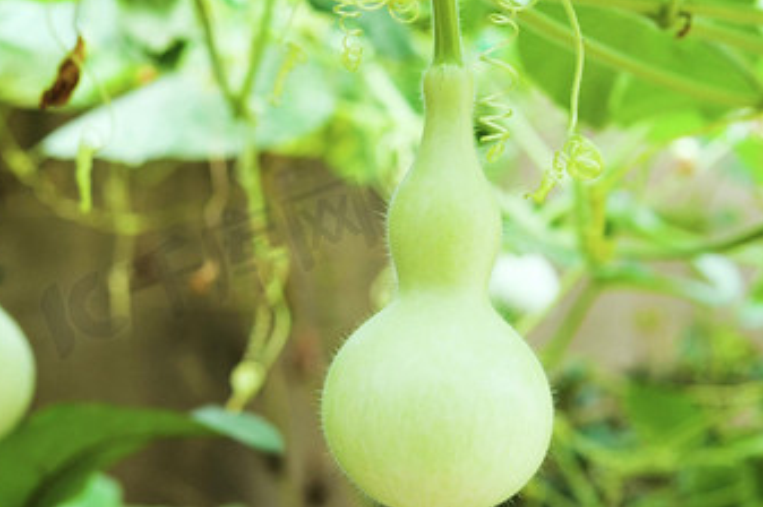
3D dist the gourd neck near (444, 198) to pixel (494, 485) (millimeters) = 114
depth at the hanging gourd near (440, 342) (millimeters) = 630
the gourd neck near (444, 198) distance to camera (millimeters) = 652
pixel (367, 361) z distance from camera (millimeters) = 630
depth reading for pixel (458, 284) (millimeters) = 656
